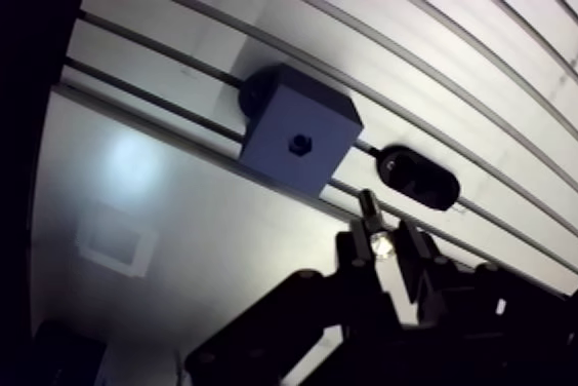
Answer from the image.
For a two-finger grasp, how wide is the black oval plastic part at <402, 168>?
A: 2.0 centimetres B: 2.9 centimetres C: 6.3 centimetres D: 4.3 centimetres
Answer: D
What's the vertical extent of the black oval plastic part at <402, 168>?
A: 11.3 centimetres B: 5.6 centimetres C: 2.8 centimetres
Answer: C
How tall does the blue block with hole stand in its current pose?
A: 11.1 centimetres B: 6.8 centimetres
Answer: B
